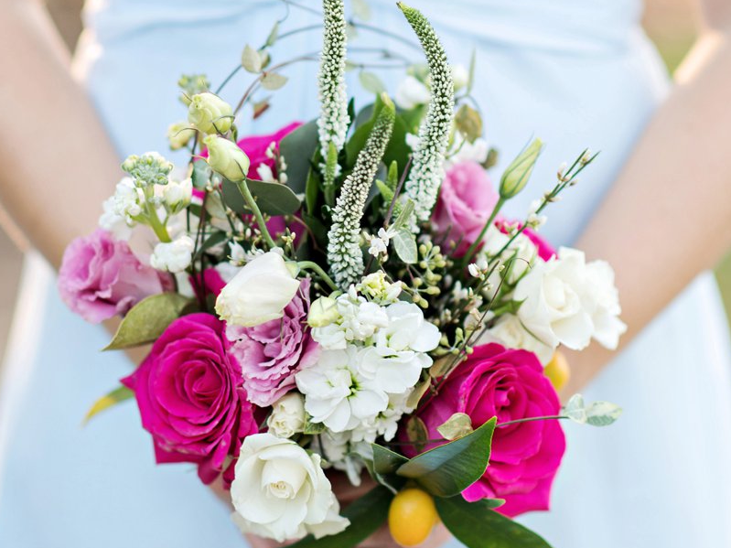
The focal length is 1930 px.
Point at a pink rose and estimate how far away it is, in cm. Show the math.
Location: (514, 442)
Endpoints: (478, 347), (537, 508)
Size in the image = sqrt((537 - 478)^2 + (508 - 347)^2) = 171 px
True size: about 8.1 cm
Distance = focal length * true size / size in the image = 1930 * 8.1 / 171 = 91.4 cm
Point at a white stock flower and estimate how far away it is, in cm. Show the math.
Location: (365, 362)
Endpoints: (315, 419), (415, 306)
Size in the image = sqrt((415 - 315)^2 + (419 - 306)^2) = 151 px
True size: about 6.8 cm
Distance = focal length * true size / size in the image = 1930 * 6.8 / 151 = 86.9 cm
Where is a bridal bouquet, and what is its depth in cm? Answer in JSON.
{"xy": [350, 320], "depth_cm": 85.6}
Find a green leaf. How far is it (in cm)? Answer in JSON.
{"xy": [497, 537], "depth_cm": 92.9}
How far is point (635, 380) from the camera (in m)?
1.163
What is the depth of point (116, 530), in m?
1.137
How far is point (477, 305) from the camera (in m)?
0.918
